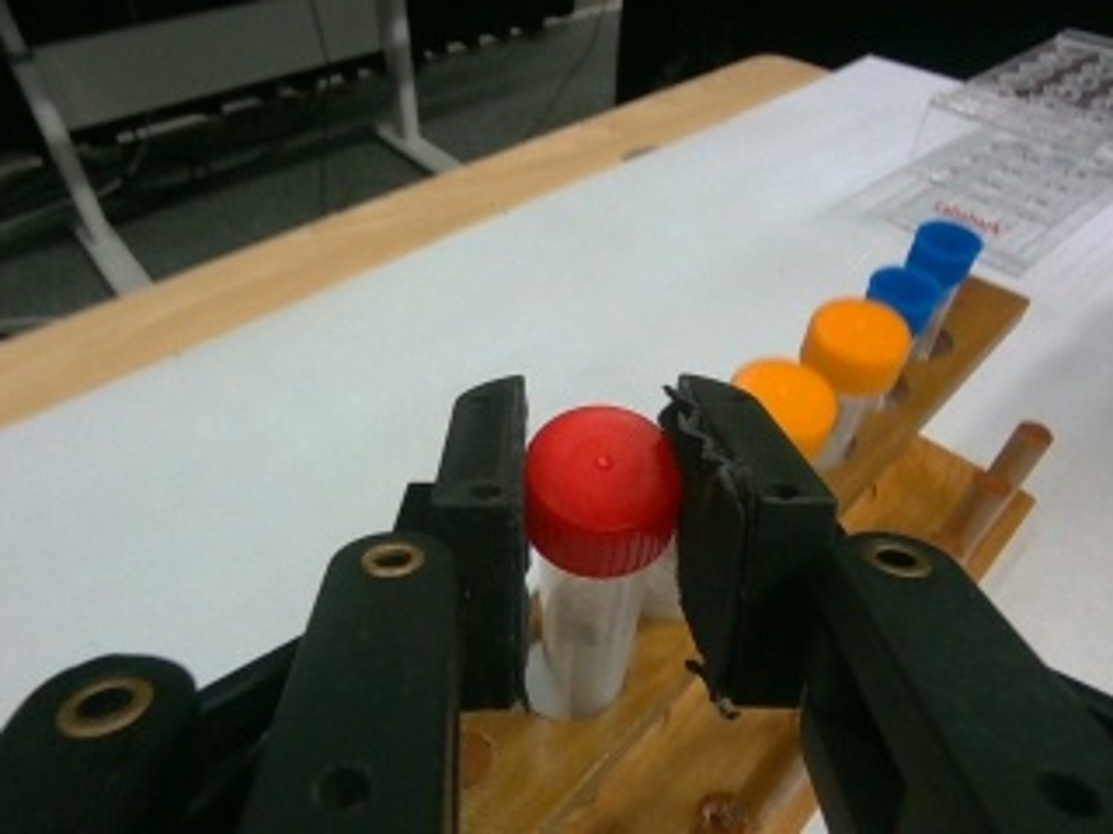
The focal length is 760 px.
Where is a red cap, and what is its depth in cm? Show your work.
Position in the image: (603, 477)
Endpoints: (603, 408), (603, 575)
Size in the image = 575 - 408 = 167 px
Real size ~ 2.1 cm
Distance = focal length * real size / size in the image = 760 * 2.1 / 167 = 9.6 cm
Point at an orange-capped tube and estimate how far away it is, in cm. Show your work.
Position in the image: (787, 387)
Endpoints: (758, 360), (830, 431)
Size in the image = sqrt((830 - 758)**2 + (431 - 360)**2) = 101 px
Real size ~ 1.9 cm
Distance = focal length * real size / size in the image = 760 * 1.9 / 101 = 14.3 cm
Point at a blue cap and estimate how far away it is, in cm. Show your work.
Position in the image: (944, 241)
Endpoints: (914, 238), (973, 267)
Size in the image = sqrt((973 - 914)**2 + (267 - 238)**2) = 66 px
Real size ~ 1.6 cm
Distance = focal length * real size / size in the image = 760 * 1.6 / 66 = 18.4 cm
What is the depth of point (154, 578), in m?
0.264
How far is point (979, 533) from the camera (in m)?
0.205
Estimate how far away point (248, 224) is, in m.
1.623
